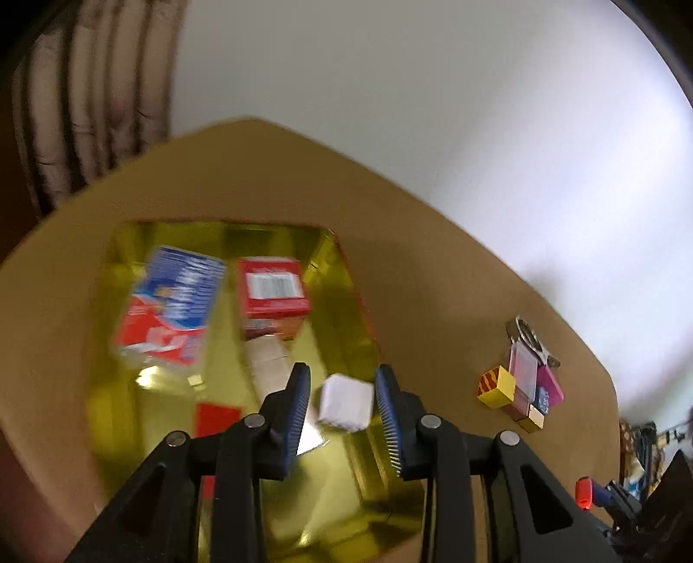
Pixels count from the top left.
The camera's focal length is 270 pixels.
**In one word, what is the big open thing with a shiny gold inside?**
Container

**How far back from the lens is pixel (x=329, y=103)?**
390 mm

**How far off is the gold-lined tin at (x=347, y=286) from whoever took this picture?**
195 mm

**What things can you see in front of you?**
A table, a gold-coloured container, small boxes and blocks

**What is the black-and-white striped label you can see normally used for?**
Scanning to identify a product

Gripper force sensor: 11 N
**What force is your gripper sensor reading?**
11 N

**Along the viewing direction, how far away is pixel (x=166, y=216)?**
214 mm

